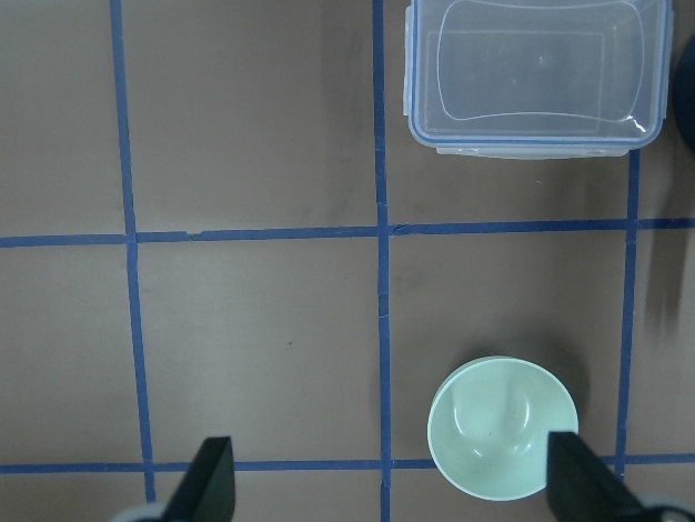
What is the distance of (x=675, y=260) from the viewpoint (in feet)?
1.652

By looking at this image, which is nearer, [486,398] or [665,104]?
[665,104]

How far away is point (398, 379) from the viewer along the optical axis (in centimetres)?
52.0

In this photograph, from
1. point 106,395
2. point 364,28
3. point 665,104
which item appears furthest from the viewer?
point 106,395

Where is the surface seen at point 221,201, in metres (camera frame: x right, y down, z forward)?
(-0.123, -0.058, 0.506)

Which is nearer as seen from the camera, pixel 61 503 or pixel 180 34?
pixel 180 34

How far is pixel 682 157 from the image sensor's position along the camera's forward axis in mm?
494

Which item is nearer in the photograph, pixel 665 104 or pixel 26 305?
pixel 665 104

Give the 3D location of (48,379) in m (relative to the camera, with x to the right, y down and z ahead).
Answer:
(-0.304, 0.120, 0.523)

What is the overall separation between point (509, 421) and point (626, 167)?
0.275 meters

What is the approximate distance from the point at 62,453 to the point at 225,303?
234 millimetres

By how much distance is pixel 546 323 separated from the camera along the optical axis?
51.2 cm

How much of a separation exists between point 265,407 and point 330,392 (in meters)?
0.067

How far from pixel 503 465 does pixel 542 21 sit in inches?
16.20

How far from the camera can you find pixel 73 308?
51.6 cm

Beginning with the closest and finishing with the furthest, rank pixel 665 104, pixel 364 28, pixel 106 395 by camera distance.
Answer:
pixel 665 104 < pixel 364 28 < pixel 106 395

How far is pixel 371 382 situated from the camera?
521 millimetres

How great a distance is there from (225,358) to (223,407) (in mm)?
51

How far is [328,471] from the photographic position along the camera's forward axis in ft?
1.742

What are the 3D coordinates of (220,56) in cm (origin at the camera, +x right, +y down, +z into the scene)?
(-12.2, -19.6, 49.3)

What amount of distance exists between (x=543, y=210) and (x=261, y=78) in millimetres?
301

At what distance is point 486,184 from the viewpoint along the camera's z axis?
1.641 feet

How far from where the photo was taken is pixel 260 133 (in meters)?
0.499
